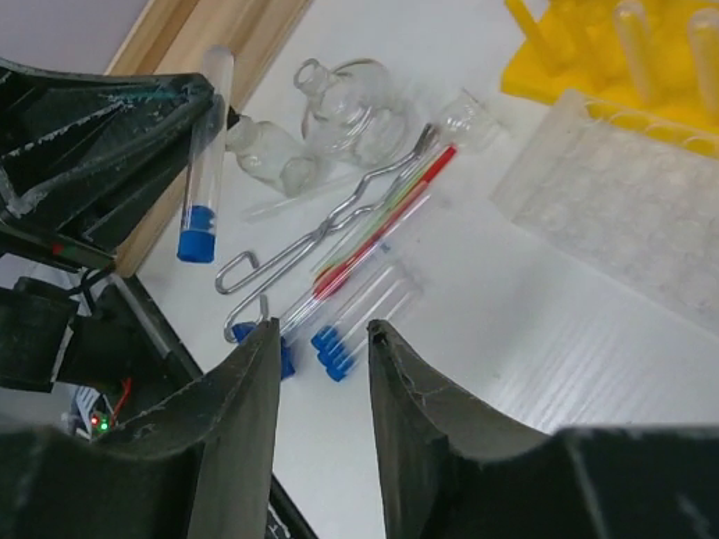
If I drew a straight line from pixel (634, 418) to pixel (508, 159), how long would it be?
(A) 84 mm
(B) 171 mm
(B)
If I drew a straight line from pixel (458, 129) to pixel (612, 227), how long would it be?
(A) 119 mm
(B) 67 mm
(A)
If I drew a straight line from pixel (612, 35) to pixel (306, 131), how long would it be?
(A) 106 mm
(B) 207 mm
(B)
